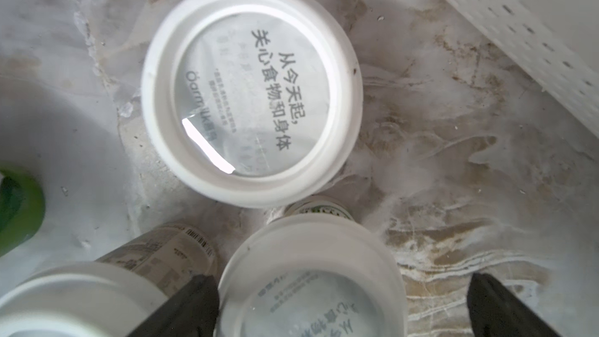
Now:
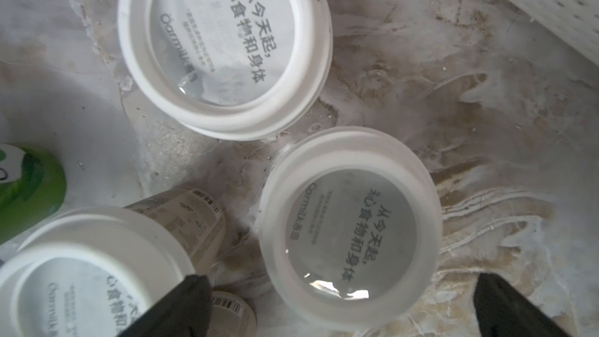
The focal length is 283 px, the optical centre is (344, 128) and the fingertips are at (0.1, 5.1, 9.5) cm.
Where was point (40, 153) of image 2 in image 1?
[19, 176]
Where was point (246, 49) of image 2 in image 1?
[272, 113]
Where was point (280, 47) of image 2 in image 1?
[309, 115]
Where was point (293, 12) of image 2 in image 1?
[329, 86]
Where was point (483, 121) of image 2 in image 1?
[489, 183]
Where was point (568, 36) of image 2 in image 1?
[579, 113]
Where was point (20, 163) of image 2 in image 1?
out of view
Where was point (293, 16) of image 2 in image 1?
[329, 90]
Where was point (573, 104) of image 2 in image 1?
[575, 174]
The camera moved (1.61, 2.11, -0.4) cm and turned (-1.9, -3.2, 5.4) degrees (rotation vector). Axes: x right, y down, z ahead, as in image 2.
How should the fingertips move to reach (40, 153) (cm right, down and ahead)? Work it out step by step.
In image 1: (19, 176)
Lens distortion: small
Corrected for the turn = (19, 176) rotated by (1.9, 3.2, -5.4) degrees = (60, 192)
Disparity in y = 192 − 153 = 39 px
Pixels from centre = 192 − 128 = 64 px
Depth = (focal length × move down − pixels from centre × move ahead) / disparity = (283 × 2.11 − 64 × (-0.4)) / 39 = (597.13 − (-25.6)) / 39 = 622.73 / 39 = 16.0 cm
Right of the camera ≈ -17.3 cm
Down from the camera ≈ 1.3 cm
From the fingertips = (right, down, depth) − fingertips = (-17.3, 1.3, 16.0) − (0.1, 5.1, 9.5) = (-17.4, -3.8, 6.5) cm
Is that point where the fingertips would close? no
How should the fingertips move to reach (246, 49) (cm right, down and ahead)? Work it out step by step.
In image 1: (272, 113)
Lens distortion: small
Corrected for the turn = (272, 113) rotated by (1.9, 3.2, -5.4) degrees = (287, 110)
Disparity in y = 110 − 49 = 61 px
Pixels from centre = 110 − 128 = -18 px
Depth = (focal length × move down − pixels from centre × move ahead) / disparity = (283 × 2.11 − (-18) × (-0.4)) / 61 = (597.13 − 7.2) / 61 = 589.93 / 61 = 9.7 cm
Right of the camera ≈ -3.4 cm
Down from the camera ≈ -2.5 cm
From the fingertips = (right, down, depth) − fingertips = (-3.4, -2.5, 9.7) − (0.1, 5.1, 9.5) = (-3.5, -7.6, 0.2) cm
Is that point where the fingertips would close? no
